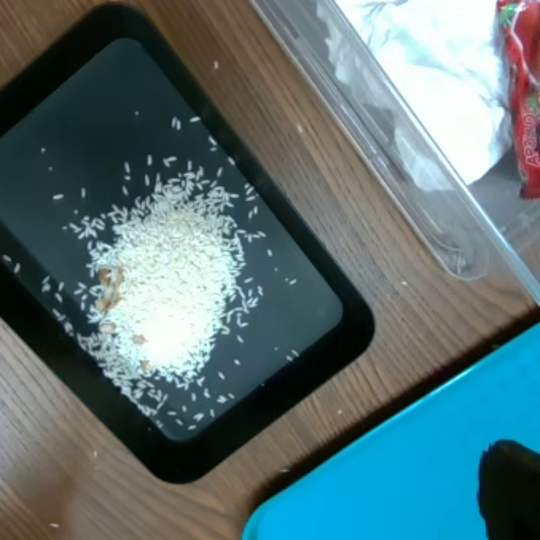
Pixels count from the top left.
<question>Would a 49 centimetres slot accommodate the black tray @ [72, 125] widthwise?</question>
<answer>Yes.</answer>
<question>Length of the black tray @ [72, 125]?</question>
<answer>29.5 centimetres.</answer>
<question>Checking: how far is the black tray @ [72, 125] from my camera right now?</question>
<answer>About 34.2 centimetres.</answer>
